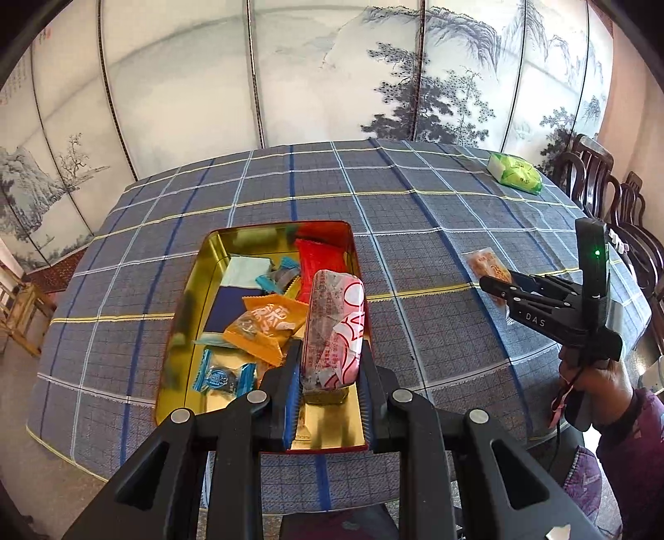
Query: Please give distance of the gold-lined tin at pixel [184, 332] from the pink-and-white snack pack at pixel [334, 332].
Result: roughly 0.190 metres
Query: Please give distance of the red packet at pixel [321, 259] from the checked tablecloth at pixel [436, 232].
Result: roughly 0.189 metres
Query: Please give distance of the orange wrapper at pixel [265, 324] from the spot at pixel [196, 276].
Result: roughly 0.111 metres
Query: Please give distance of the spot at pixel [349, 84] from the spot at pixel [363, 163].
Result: roughly 0.339 metres
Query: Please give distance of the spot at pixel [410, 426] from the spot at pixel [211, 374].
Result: roughly 0.191 metres
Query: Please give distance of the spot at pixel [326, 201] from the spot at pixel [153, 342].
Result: roughly 0.328 metres
